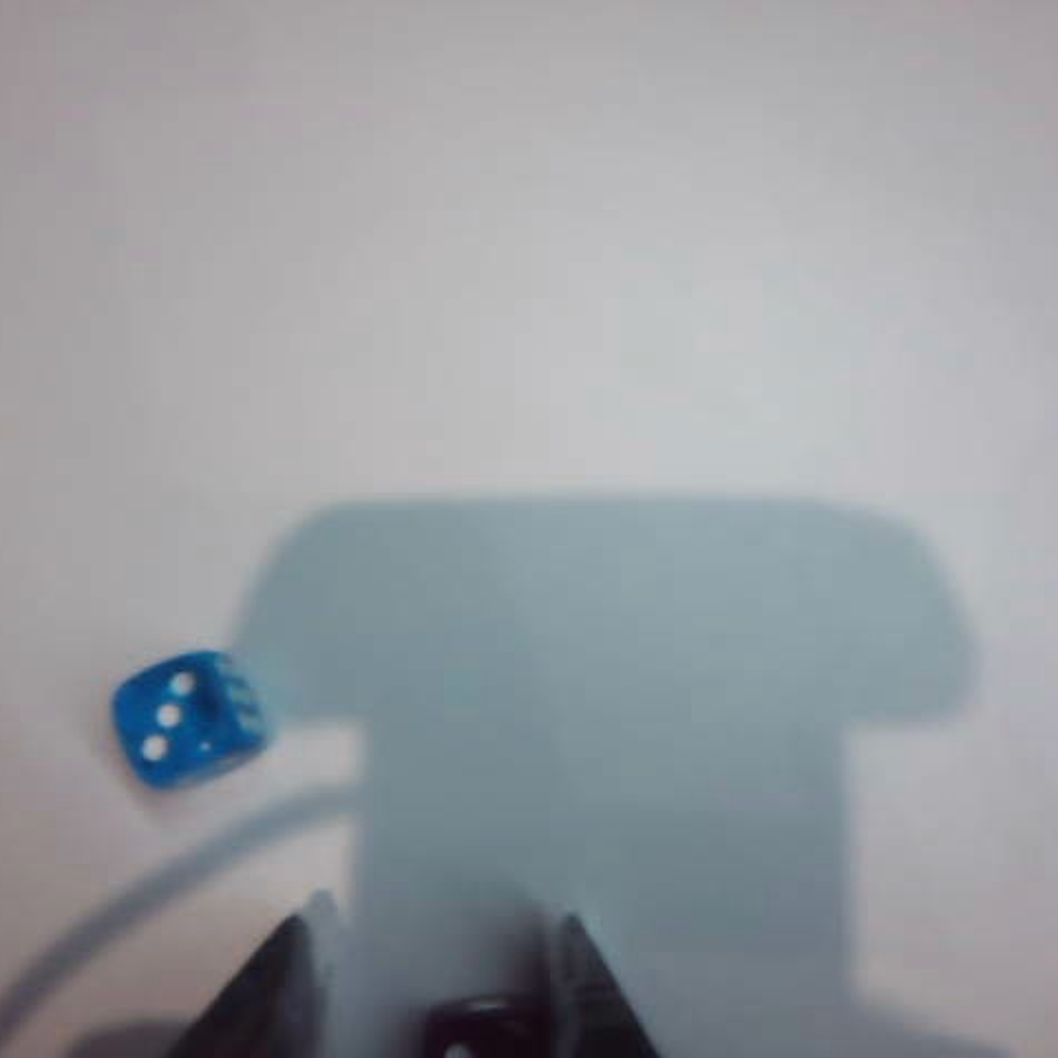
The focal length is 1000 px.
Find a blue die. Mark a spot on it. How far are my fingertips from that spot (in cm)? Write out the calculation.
Where the fingertips would meet: at (433, 916), depth ~ 9.6 cm
Blue die: at (188, 716), depth ~ 10.6 cm
Forward = object depth - fingertip depth = 10.6 - 9.6 = 1.0 cm
Right of the fingertips ~ -2.7 cm
Down from the fingertips ~ -1.7 cm
Total distance = sqrt(forward**2 + right**2 + down**2) = sqrt(1.0**2 + (-2.7)**2 + (-1.7)**2) = 3.3 cm
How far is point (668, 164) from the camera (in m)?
0.13
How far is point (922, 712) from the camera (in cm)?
11.2
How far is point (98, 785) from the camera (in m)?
0.12
